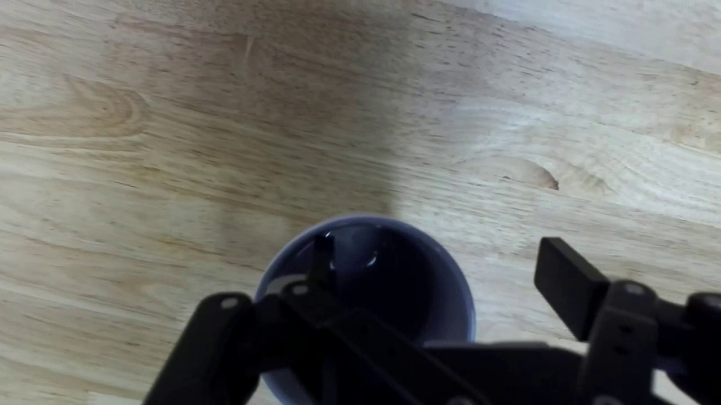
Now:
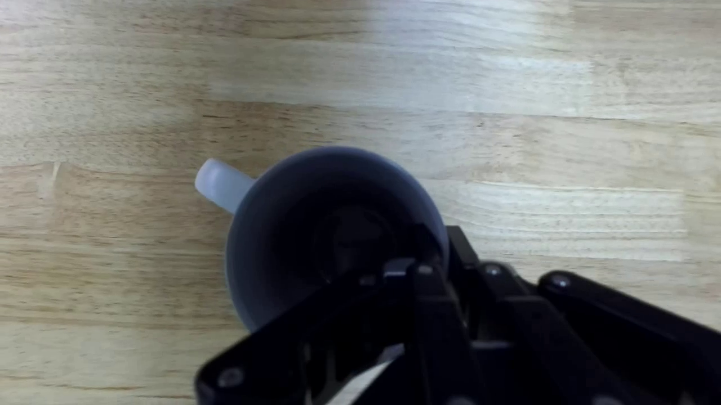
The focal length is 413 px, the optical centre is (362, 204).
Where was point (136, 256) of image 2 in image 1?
[326, 155]
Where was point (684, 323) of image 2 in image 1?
on the gripper
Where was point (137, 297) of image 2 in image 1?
[323, 195]
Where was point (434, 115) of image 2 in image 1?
[651, 63]
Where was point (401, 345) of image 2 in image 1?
on the gripper
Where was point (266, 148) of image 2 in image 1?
[472, 65]
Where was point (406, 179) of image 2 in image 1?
moved
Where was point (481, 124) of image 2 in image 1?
[695, 82]
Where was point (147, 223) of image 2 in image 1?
[341, 123]
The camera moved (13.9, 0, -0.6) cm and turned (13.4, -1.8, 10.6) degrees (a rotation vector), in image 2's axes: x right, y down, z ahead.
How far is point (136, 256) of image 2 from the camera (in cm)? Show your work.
Same point in image 1: (326, 155)
Lens distortion: small
With the camera's turn undone = (326, 155) rotated by (-13.4, 1.8, -10.6) degrees = (340, 258)
Disparity in x = 340 - 136 = 204 px
Pixels from centre = 340 - 362 = -22 px
Depth = (focal length * move right - pixels from centre * move ahead) / disparity = (413 * 13.9 - (-22) * (-0.6)) / 204 = (5740.7 - 13.2) / 204 = 5727.5 / 204 = 28.1 cm
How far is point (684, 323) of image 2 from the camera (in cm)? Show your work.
Same point in image 1: it moves with the camera, so can't triangulate
Depth: about 10.2 cm
